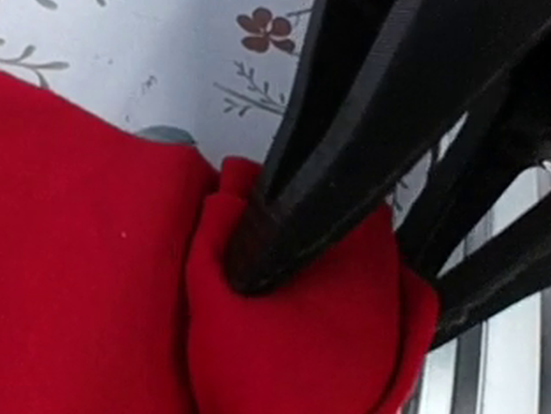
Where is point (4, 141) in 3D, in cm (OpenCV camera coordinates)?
(-5.4, -1.2, 11.2)

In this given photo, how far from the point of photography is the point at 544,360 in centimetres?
15.2

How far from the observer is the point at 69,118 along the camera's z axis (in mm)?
121

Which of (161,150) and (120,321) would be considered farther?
(161,150)

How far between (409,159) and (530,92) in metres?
0.052

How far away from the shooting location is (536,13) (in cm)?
7.3

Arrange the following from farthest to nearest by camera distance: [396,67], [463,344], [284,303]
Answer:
[463,344]
[284,303]
[396,67]

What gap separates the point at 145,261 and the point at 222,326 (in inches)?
1.03

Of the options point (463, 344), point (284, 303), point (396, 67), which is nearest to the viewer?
point (396, 67)

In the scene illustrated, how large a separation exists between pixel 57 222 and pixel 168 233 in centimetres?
2.3

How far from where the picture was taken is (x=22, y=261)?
0.340 feet

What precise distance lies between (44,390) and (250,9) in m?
0.118

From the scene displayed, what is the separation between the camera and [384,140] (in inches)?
3.33

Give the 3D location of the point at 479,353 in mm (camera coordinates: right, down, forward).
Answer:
(52, 38, 145)

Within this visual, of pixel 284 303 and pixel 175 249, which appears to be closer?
pixel 284 303

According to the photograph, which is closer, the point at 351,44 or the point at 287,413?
the point at 287,413

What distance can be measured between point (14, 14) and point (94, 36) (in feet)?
0.069

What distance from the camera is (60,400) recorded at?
9.5 centimetres

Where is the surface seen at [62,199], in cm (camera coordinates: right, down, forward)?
(-4.2, -0.1, 11.3)

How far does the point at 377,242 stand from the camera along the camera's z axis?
11.1 cm

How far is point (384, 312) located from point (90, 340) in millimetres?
52

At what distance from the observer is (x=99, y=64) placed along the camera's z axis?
137 mm

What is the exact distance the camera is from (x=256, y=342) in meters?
0.093
